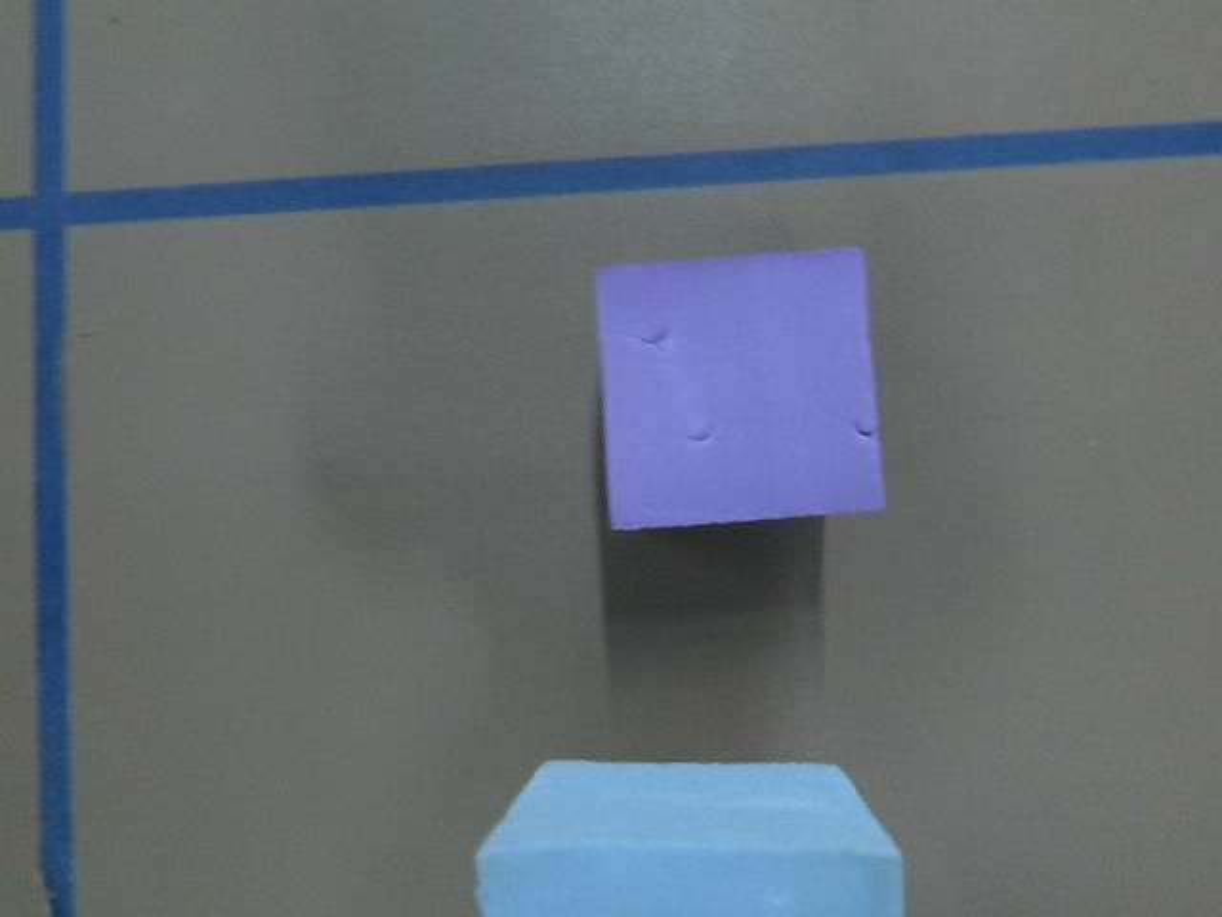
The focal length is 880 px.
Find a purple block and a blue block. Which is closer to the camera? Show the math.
Purple block: at (739, 411), depth ≈ 19.1 cm
Blue block: at (600, 839), depth ≈ 13.1 cm
Depths: 13.1 < 19.1
Closer to the camera: blue block
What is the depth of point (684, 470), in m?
0.190
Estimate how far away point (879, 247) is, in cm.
25.3
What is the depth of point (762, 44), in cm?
25.5
